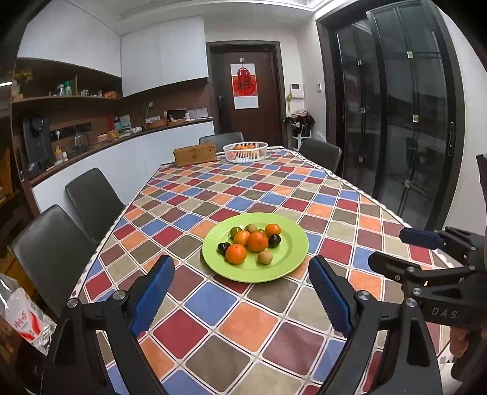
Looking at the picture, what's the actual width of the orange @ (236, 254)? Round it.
4 cm
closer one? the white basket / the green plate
The green plate
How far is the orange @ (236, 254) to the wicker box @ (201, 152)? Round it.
86 cm
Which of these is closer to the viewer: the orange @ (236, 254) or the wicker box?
The orange
